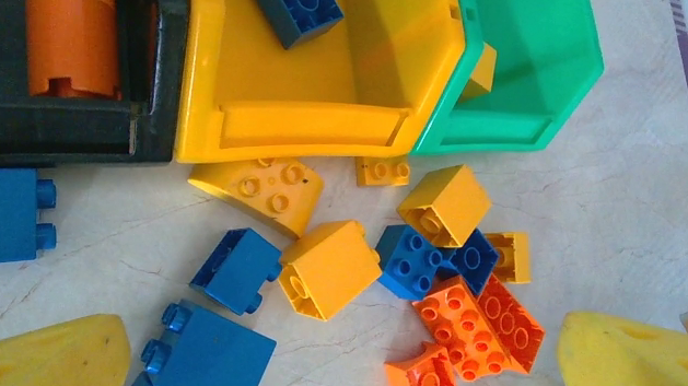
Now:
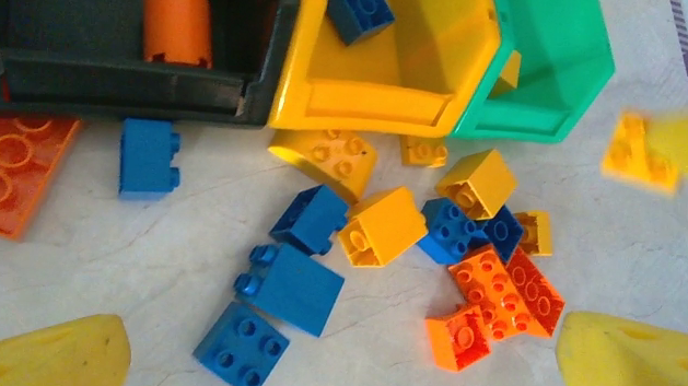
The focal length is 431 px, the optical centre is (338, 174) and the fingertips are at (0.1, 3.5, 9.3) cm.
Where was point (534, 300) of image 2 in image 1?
[510, 333]
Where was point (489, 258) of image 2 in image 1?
[457, 294]
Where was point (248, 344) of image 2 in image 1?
out of view
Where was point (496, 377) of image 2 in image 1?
out of view
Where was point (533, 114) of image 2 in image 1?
[509, 122]
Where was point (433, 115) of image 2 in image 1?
[388, 133]
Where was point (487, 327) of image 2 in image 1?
[456, 367]
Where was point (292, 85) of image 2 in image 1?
[196, 114]
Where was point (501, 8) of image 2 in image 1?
[466, 3]
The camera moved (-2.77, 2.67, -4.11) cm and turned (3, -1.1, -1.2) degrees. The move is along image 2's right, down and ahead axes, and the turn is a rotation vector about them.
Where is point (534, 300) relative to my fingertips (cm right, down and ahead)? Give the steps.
Match in image 1: (510, 333)
Lens distortion: small
With the camera's turn undone = (510, 333) rotated by (-3, 1.1, 1.2) degrees = (520, 364)
Parallax in y = 364 − 300 = 64 px
Pixels from centre = 364 − 174 = 190 px
Depth = (focal length × move down − pixels from centre × move ahead) / parallax = (431 × 2.67 − 190 × (-4.11)) / 64 = (1150.77 − (-780.9)) / 64 = 1931.67 / 64 = 30.2 cm
Right of the camera ≈ 13.9 cm
Down from the camera ≈ 8.9 cm
Offset = (right, down, depth) − fingertips = (13.9, 8.9, 30.2) − (0.1, 3.5, 9.3) = (13.8, 5.4, 20.9) cm
Between the fingers? no
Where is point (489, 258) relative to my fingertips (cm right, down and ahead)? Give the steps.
Match in image 1: (457, 294)
Lens distortion: small
With the camera's turn undone = (457, 294) rotated by (-3, 1.1, 1.2) degrees = (465, 322)
Parallax in y = 322 − 258 = 64 px
Pixels from centre = 322 − 174 = 148 px
Depth = (focal length × move down − pixels from centre × move ahead) / parallax = (431 × 2.67 − 148 × (-4.11)) / 64 = (1150.77 − (-608.28)) / 64 = 1759.05 / 64 = 27.5 cm
Right of the camera = (x − centre x) × depth / focal length = (489 − 338) × 27.5 / 431 = 9.6 cm
Down from the camera = (y − centre y) × depth / focal length = (258 − 174) × 27.5 / 431 = 5.4 cm
Offset = (right, down, depth) − fingertips = (9.6, 5.4, 27.5) − (0.1, 3.5, 9.3) = (9.5, 1.9, 18.2) cm
Between the fingers? no
